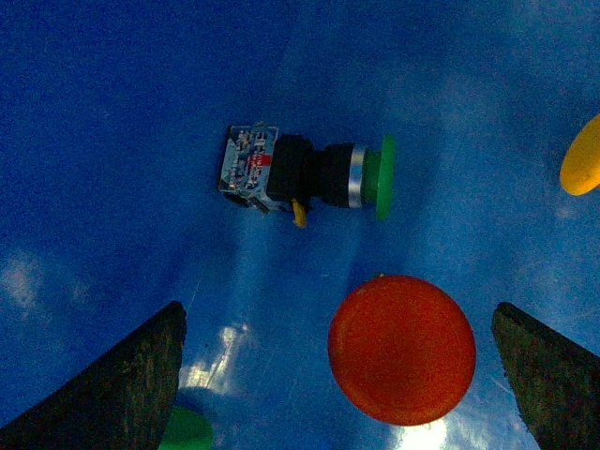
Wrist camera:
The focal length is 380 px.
Using a heat-style depth colormap where near is light and far is dark, would the red button located at (x=402, y=350) or the green button located at (x=309, y=174) be the darker patch? Answer the red button located at (x=402, y=350) or the green button located at (x=309, y=174).
Answer: The green button
If a laser pointer's dot moved from the red button located at (x=402, y=350) to the green button located at (x=309, y=174) on a screen displaying this picture, would it travel left or right?
Answer: Left
If this photo were turned upside down, which would then appear lower in it: the red button located at (x=402, y=350) or the green button located at (x=309, y=174)?
Answer: The green button
